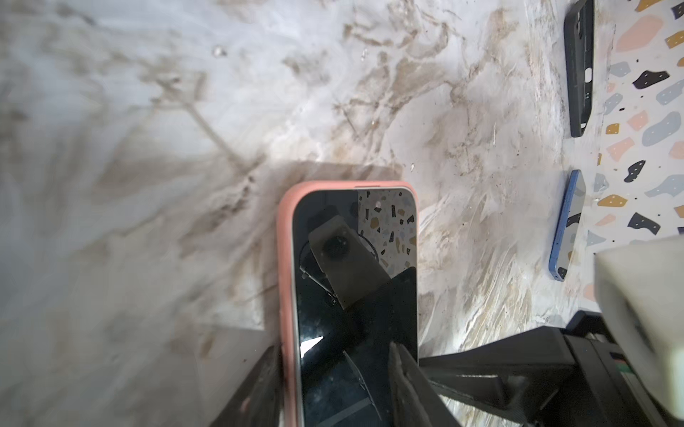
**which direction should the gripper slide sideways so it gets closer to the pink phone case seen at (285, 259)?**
left

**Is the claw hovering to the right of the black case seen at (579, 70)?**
no

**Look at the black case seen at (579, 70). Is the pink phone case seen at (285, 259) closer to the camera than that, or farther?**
closer

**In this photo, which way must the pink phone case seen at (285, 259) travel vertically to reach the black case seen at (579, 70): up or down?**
up

